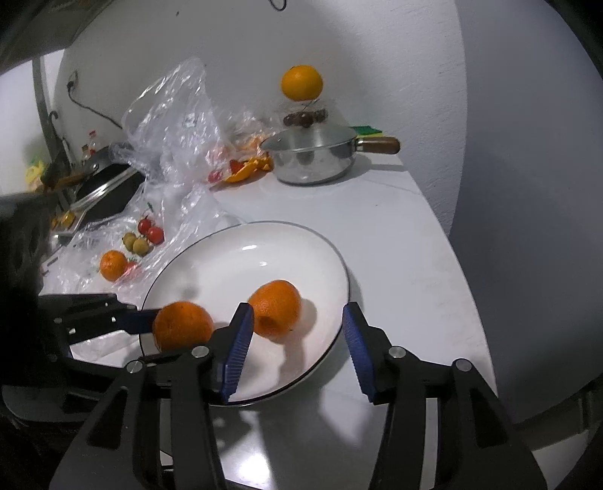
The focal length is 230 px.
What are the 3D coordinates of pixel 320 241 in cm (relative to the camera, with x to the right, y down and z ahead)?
(1.9, -0.4, 19.8)

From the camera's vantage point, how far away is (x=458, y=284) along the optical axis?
16.9 cm

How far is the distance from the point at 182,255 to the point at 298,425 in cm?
18.8

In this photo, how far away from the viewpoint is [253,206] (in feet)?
1.10

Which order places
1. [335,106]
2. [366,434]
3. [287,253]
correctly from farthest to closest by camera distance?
[335,106] → [287,253] → [366,434]

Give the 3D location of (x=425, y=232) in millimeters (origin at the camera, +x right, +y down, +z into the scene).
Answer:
(141, -15, 229)

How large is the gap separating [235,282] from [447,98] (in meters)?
0.68

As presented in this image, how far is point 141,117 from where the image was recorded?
1.059ft

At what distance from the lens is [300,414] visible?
0.12 metres

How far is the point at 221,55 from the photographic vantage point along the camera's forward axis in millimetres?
463

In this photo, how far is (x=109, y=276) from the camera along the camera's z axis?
9.09 inches

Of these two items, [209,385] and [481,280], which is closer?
[209,385]

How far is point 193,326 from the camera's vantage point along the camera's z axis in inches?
4.90

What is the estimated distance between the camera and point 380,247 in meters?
0.22

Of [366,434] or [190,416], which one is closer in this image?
[190,416]

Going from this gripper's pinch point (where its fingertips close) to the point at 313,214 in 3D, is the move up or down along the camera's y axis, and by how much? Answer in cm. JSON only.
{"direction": "up", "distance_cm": 7.6}

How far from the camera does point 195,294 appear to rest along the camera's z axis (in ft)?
0.67

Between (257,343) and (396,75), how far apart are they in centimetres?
65.4

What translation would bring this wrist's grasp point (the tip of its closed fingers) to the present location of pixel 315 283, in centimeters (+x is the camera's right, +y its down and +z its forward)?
(1.3, -0.6, 5.9)

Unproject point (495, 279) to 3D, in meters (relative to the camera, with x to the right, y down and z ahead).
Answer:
(0.368, 0.063, 0.314)

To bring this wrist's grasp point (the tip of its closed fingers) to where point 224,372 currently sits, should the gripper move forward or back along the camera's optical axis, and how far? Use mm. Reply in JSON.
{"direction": "back", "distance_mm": 63}

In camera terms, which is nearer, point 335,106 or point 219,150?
point 219,150

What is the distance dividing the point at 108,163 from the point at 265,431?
72.5 cm

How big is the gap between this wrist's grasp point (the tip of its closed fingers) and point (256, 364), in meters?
0.06

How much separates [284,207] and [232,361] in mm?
261

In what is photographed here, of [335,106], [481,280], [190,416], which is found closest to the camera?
[190,416]

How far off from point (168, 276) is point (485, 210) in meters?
0.51
